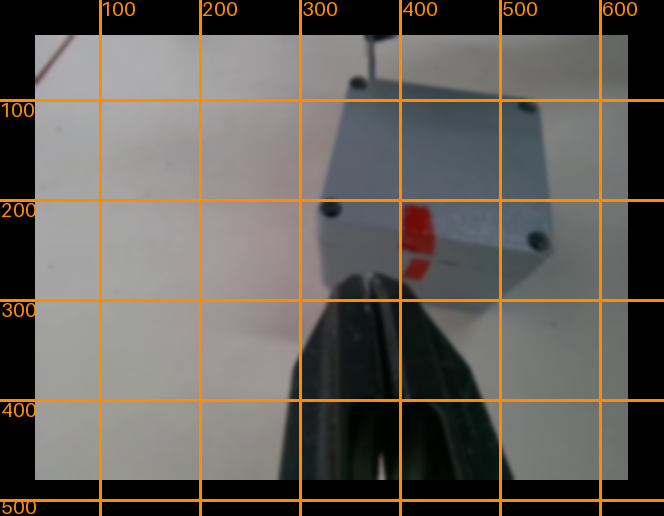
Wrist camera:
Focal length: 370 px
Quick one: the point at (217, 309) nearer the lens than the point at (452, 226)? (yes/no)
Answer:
no
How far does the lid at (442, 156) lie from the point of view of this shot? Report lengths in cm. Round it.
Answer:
13
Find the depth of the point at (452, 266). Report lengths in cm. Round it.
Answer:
13
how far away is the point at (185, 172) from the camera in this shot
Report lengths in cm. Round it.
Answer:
20
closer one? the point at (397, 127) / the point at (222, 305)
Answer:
point at (397, 127)
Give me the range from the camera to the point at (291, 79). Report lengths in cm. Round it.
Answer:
23
